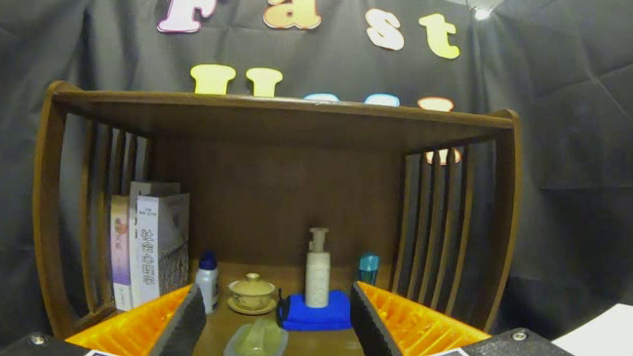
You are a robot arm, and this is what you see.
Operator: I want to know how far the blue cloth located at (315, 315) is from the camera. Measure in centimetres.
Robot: about 51.0 cm
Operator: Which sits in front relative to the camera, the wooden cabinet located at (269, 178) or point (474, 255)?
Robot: the wooden cabinet located at (269, 178)
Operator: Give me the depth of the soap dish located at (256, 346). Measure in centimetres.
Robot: about 35.1 cm
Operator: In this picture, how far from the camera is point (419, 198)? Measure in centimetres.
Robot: about 56.6 cm
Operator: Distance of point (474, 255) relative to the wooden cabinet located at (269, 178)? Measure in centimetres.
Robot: about 98.8 cm
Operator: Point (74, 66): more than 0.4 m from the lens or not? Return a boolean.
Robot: true
